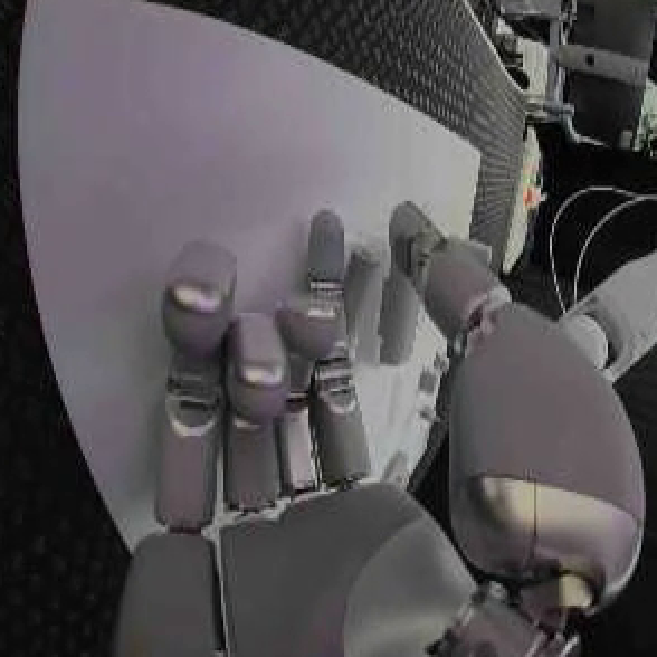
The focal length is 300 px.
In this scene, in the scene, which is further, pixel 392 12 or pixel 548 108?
pixel 548 108

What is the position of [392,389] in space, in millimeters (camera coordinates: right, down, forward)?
(58, 46, 268)

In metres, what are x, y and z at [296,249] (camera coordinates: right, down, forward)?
(-0.015, -0.028, 0.132)

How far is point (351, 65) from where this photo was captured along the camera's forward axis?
126 millimetres

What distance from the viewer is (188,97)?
0.078 meters

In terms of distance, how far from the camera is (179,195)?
8.6 cm

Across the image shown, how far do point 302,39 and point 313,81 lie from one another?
0.64 inches

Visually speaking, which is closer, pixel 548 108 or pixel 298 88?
pixel 298 88

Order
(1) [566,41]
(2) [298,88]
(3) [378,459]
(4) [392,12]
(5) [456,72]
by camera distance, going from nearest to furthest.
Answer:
(2) [298,88] < (4) [392,12] < (5) [456,72] < (3) [378,459] < (1) [566,41]

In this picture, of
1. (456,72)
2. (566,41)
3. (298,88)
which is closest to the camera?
(298,88)

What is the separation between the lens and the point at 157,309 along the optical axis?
93 millimetres

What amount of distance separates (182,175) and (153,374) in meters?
0.054

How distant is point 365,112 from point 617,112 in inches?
50.66

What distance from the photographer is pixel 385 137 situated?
156 millimetres

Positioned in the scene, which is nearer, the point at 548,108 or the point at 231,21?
the point at 231,21

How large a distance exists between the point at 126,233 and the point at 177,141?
0.027m

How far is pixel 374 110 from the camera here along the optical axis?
142mm

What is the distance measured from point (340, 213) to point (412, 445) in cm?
31.6

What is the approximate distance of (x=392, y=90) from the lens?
155 mm

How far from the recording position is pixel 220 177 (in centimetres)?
9.5

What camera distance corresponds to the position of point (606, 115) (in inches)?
26.88

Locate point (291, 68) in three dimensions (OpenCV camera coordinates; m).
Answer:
(-0.017, -0.081, 0.100)

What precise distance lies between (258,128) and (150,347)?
0.237 feet
